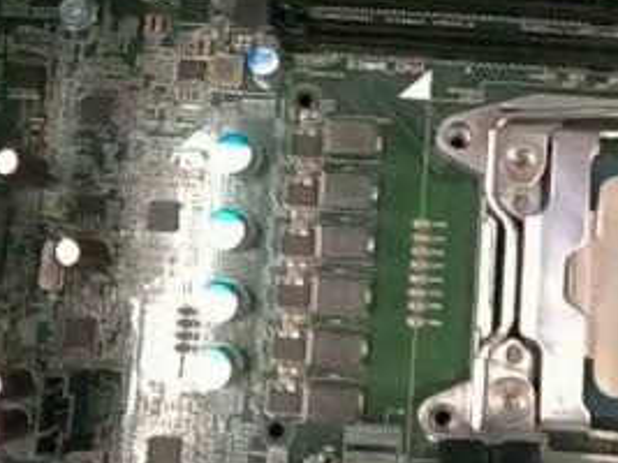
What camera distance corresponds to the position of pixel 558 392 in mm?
174

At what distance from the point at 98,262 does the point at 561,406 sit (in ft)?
0.307

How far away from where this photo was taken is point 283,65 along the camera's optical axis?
18.8 cm

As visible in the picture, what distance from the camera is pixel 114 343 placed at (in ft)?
0.625

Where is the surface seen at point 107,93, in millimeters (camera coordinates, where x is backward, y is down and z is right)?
(-195, -29, -41)

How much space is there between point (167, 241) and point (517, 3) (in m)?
0.086

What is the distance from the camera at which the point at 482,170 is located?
0.599ft

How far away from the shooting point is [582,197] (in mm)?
175

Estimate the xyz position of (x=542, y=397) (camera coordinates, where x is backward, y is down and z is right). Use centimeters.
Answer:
(-17.5, 3.1, 4.5)

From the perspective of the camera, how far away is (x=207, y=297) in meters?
0.181

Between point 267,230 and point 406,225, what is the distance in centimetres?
2.8

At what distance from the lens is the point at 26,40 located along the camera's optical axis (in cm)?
19.7

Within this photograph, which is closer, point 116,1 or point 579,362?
point 579,362

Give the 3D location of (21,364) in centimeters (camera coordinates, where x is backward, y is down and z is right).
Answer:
(-19.2, 2.5, -5.6)

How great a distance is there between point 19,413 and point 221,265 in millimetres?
46

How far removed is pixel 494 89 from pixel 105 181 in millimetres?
82

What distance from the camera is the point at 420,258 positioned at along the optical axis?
0.184 meters

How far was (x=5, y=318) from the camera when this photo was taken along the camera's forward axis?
0.634 feet
